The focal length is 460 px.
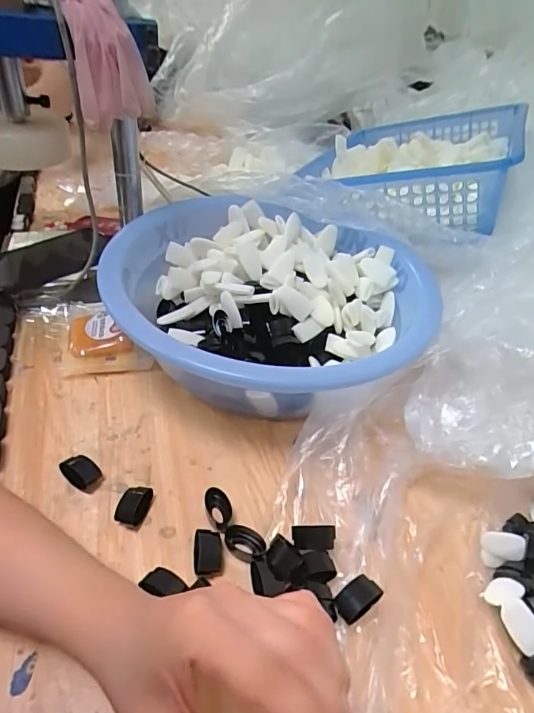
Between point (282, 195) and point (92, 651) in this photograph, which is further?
point (282, 195)

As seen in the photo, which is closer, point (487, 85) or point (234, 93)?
point (487, 85)

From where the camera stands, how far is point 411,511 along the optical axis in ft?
1.29

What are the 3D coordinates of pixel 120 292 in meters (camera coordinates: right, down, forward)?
(-0.138, -0.060, 0.435)

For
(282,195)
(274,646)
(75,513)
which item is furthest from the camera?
(282,195)

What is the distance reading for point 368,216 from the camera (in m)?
0.62

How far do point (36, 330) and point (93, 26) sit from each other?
317 mm

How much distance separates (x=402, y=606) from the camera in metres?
0.33

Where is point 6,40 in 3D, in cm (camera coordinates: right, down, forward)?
(-23.1, -28.0, 40.9)

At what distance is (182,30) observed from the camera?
1.31 m

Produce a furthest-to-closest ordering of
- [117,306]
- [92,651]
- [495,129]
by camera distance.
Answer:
[495,129], [117,306], [92,651]

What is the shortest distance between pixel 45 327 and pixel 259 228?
288 millimetres

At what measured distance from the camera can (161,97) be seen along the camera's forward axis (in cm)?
120.0

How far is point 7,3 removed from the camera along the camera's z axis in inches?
16.34

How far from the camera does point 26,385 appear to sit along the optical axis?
1.574ft

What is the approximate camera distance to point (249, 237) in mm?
591

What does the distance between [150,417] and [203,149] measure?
702mm

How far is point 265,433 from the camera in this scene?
456mm

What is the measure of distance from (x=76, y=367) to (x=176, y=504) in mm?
191

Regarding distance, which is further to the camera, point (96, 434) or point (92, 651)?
point (96, 434)

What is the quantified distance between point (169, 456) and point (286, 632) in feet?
0.81

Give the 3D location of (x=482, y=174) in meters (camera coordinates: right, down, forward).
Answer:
(0.244, -0.207, 0.524)

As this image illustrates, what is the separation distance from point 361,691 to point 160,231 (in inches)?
19.18
